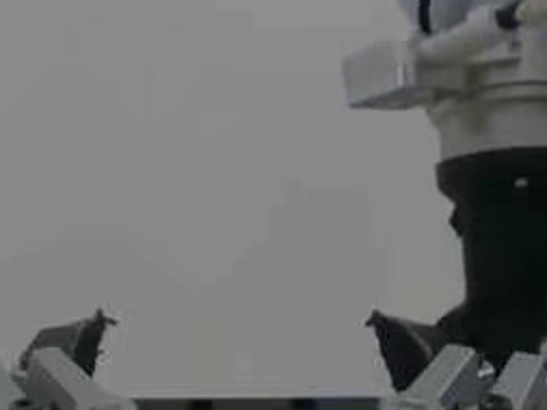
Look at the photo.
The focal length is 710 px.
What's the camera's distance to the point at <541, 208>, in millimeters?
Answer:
331 mm.
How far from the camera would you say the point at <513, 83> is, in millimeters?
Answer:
322 mm.
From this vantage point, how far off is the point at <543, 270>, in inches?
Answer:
12.8 in.
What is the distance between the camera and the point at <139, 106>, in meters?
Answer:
0.662 m.
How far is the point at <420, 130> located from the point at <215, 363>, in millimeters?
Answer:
301 mm.
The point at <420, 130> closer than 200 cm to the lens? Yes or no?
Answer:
Yes.
